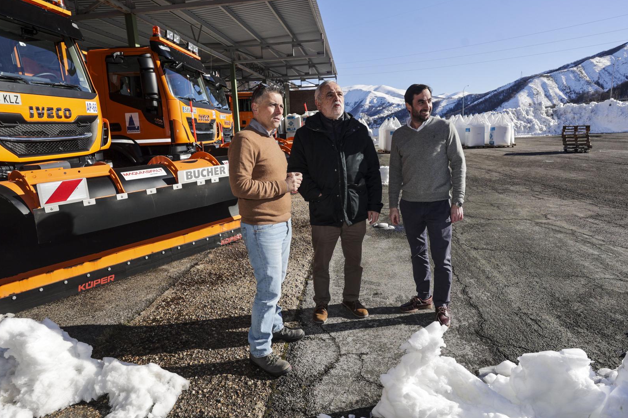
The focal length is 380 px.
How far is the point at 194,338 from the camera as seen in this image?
9.98 ft

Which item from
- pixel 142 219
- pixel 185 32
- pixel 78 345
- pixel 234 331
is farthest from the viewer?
pixel 185 32

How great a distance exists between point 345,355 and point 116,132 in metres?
5.96

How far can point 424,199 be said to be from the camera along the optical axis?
3233 mm

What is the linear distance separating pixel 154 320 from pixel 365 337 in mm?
1825

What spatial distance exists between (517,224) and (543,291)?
2.59m

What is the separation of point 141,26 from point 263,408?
1549 cm

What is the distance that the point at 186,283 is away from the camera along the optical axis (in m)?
4.15

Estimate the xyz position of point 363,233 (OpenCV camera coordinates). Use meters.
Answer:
(0.44, 0.21, 3.33)

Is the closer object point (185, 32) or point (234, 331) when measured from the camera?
point (234, 331)

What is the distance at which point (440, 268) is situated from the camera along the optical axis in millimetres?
3208

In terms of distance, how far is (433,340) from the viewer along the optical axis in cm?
212

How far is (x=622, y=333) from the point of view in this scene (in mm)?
2875

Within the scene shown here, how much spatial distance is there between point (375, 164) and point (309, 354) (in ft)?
5.46

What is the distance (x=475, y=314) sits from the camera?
3280 mm

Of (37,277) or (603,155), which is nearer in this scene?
(37,277)

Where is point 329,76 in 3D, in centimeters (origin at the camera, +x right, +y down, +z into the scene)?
(107, -884, 2525)

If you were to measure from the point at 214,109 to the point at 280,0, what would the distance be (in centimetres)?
636

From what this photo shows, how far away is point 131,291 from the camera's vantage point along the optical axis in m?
3.98

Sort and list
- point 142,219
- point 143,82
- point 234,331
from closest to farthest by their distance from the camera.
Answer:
point 234,331 → point 142,219 → point 143,82

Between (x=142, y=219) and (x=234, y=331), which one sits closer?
(x=234, y=331)

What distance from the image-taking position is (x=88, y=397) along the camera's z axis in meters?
2.34

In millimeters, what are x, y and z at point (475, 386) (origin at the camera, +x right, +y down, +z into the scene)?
(881, 968, 2080)
